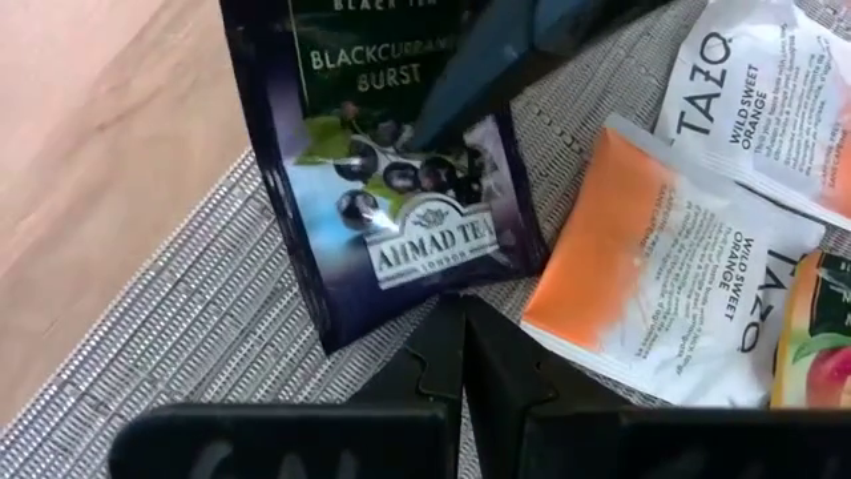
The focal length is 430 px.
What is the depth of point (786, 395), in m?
0.119
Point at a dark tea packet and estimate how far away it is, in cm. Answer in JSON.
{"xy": [408, 224], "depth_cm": 9.9}
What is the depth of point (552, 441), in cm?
5.2
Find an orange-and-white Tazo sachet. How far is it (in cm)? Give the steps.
Position in the image: (654, 306)
Edge pixels: (632, 386), (721, 176)
Size in the image = √((721 - 632)² + (386 - 176)²) = 228 px
True size ≈ 6.6 cm
Depth = focal length × true size / size in the image = 430 × 6.6 / 228 = 12.4 cm
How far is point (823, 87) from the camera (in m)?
0.133
